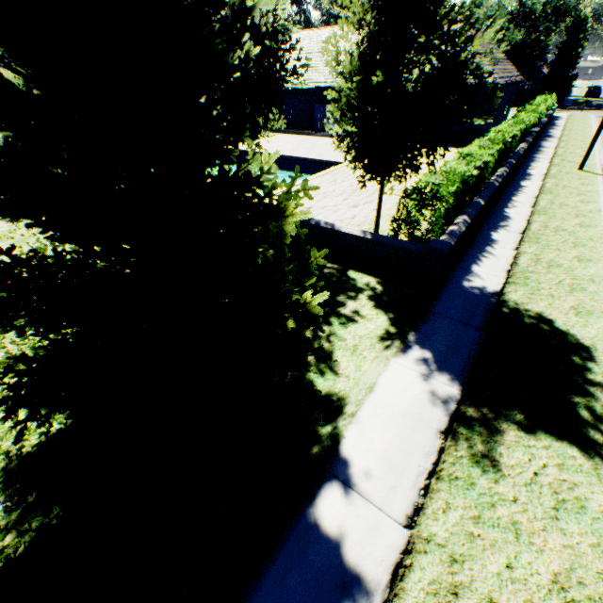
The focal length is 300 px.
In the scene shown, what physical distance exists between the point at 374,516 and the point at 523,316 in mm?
5081

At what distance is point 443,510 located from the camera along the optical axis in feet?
11.4

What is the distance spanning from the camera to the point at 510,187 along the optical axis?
42.8 feet

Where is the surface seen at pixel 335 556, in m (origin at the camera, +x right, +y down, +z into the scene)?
(0.36, 2.68, 3.17)

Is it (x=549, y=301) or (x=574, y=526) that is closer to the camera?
(x=574, y=526)

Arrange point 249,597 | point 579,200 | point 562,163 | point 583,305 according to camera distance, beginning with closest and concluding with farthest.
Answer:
1. point 249,597
2. point 583,305
3. point 579,200
4. point 562,163

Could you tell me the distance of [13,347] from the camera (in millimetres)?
6012

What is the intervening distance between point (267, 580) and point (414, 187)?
835cm

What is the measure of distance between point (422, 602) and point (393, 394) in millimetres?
2367

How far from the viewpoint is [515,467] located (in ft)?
12.5

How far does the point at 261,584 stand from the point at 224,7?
6.53 m

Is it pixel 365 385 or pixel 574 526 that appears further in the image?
pixel 365 385

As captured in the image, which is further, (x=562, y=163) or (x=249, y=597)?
(x=562, y=163)

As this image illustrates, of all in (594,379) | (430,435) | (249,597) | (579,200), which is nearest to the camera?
(249,597)

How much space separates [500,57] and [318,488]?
7.42m

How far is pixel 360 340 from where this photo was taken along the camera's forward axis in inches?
231

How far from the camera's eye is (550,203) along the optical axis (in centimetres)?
1133

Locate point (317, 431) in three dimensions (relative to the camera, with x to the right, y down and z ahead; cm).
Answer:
(23, 190, 439)

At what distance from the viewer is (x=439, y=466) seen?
3.85 metres

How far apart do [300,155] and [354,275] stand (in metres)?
14.9

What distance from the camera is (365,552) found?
319cm

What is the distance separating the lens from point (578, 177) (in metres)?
13.9

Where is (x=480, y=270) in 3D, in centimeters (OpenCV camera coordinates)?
(454, -77, 762)
